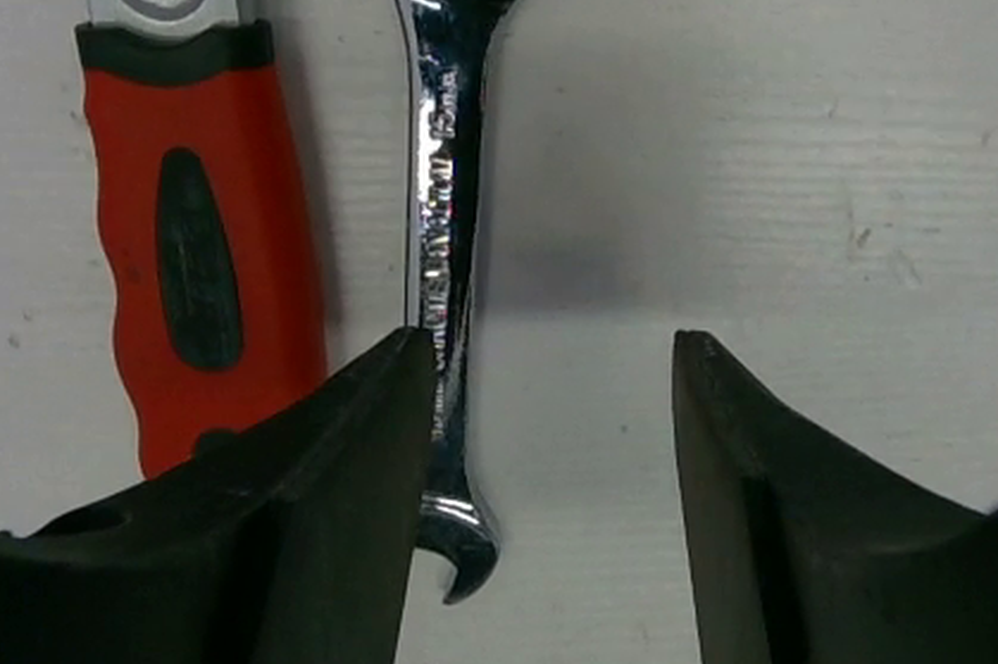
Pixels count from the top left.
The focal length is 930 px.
> Is the small wrench at [451, 139] outside the sphere of radius 8 cm centered on the gripper fingertips?
(A) No (B) Yes
A
> Which way, left or right, should the small wrench at [451, 139] be dragged across the image to reach the red-handled wrench at [203, 236]?
(A) right (B) left
B
